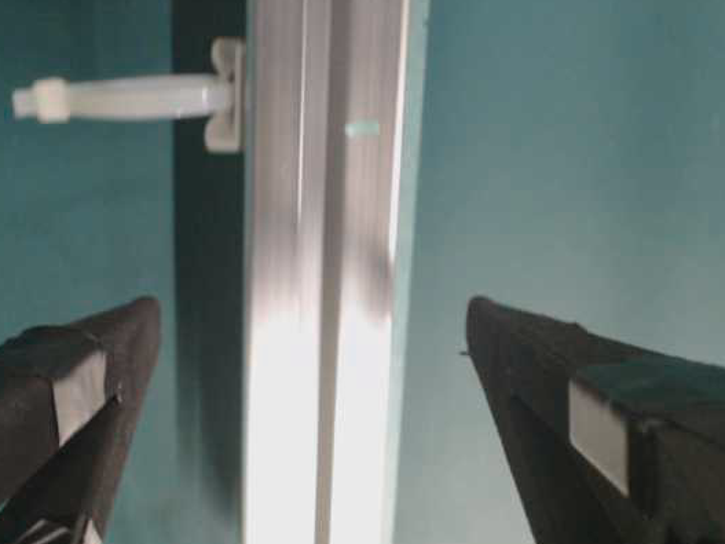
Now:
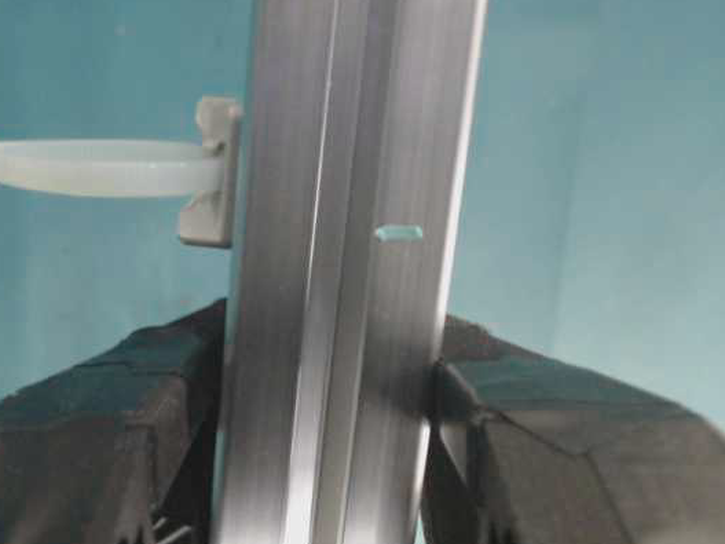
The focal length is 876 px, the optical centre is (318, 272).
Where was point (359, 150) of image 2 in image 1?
moved
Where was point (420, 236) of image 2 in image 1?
moved
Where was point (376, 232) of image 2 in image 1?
moved
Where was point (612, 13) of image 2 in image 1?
out of view
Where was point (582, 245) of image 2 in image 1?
out of view
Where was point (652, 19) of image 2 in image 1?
out of view
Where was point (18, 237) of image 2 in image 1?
out of view
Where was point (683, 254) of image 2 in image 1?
out of view
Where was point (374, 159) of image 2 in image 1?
moved
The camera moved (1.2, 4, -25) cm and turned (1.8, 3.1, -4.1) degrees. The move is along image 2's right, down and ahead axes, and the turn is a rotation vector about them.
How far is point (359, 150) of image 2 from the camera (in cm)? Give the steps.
In image 1: it moved, so can't triangulate
Estimated depth ≈ 10.9 cm
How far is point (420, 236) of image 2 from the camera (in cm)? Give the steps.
In image 1: it moved, so can't triangulate
Estimated depth ≈ 11.2 cm
